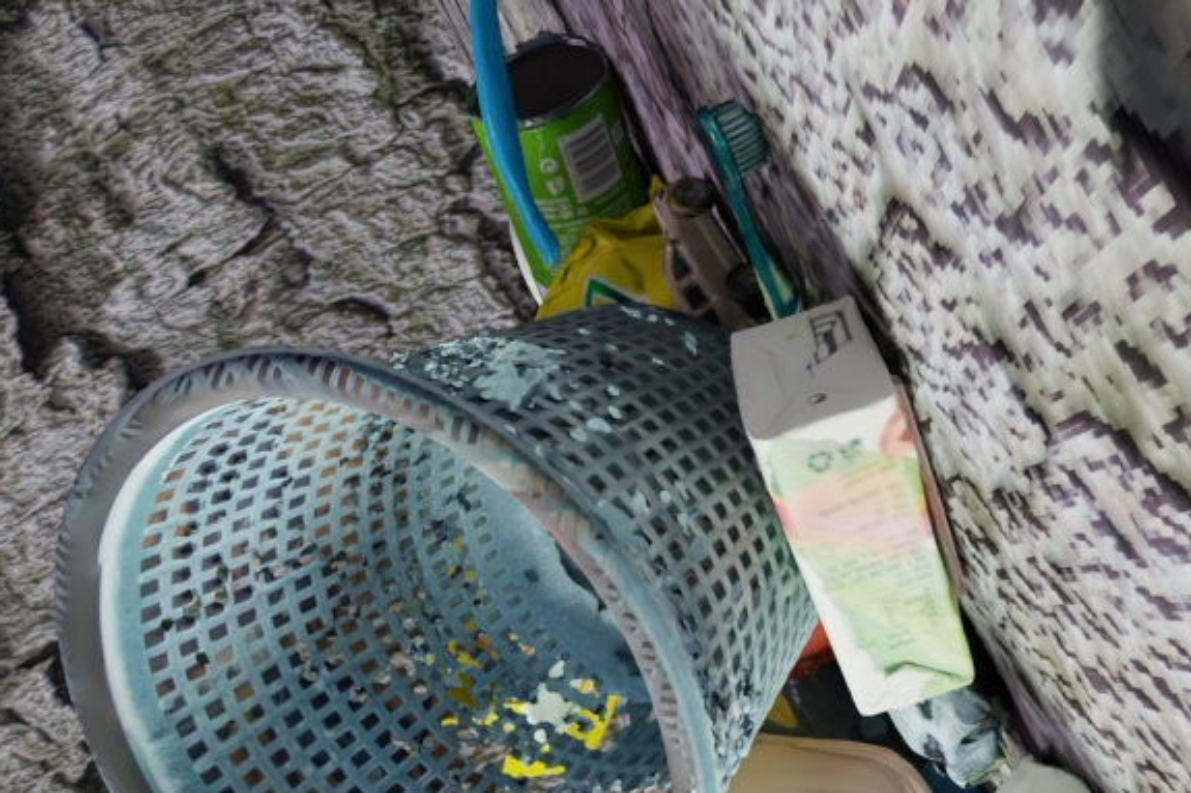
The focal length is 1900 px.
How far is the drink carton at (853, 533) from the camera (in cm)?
56.3
